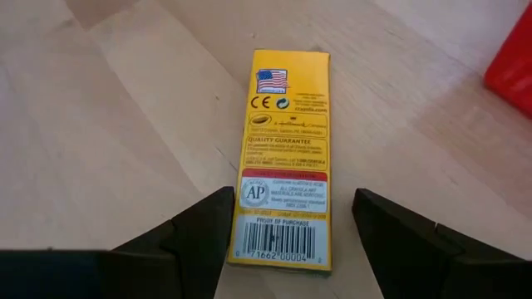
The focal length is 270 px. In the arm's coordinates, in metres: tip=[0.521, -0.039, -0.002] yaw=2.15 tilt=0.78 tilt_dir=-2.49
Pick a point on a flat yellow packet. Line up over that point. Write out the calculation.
Flat yellow packet: pixel (286, 149)
Going straight down, the gripper lands at: (293, 199)
Error right in the picture ~ -0.002 m
Error up in the picture ~ 0.021 m
Picture right, in the arm's axes = (cos(yaw), sin(yaw)) = (cos(2.15), sin(2.15)) = (-0.547, 0.837)
Picture up, in the arm's axes = (-sin(yaw), cos(yaw)) = (-0.837, -0.547)
Move = error right * picture right + error up * picture up = -0.002 * (-0.547, 0.837) + 0.021 * (-0.837, -0.547) = (-0.016, -0.013) m
Goal = tip + move = (0.521, -0.039) + (-0.016, -0.013) = (0.505, -0.052) m
Length of the move = sqrt((-0.016)**2 + (-0.013)**2) = 0.021 m
Lined up before moving (within 0.02 m)? 0.021 >= 0.02, so no
